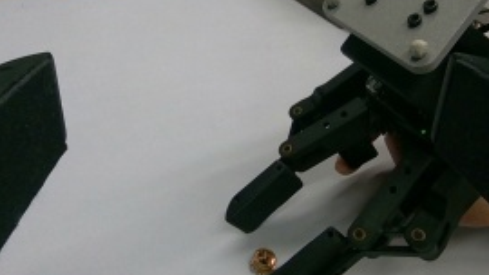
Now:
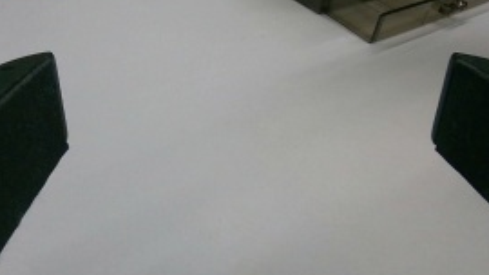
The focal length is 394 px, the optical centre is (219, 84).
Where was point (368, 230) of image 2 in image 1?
hidden
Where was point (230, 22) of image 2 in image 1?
[256, 31]
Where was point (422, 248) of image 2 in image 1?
hidden
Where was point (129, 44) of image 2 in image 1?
[161, 45]
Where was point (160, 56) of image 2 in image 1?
[190, 58]
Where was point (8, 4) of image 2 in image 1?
[49, 3]
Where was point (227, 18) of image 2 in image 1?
[253, 27]
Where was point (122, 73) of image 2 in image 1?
[155, 71]
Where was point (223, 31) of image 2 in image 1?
[249, 39]
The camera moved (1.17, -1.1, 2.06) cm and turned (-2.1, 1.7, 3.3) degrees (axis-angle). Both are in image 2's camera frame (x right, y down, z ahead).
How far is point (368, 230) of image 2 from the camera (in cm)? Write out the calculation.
Same point in image 1: hidden, so can't triangulate
Estimated depth: about 20.4 cm
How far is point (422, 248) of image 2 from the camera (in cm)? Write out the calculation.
Same point in image 1: hidden, so can't triangulate
Estimated depth: about 19.6 cm
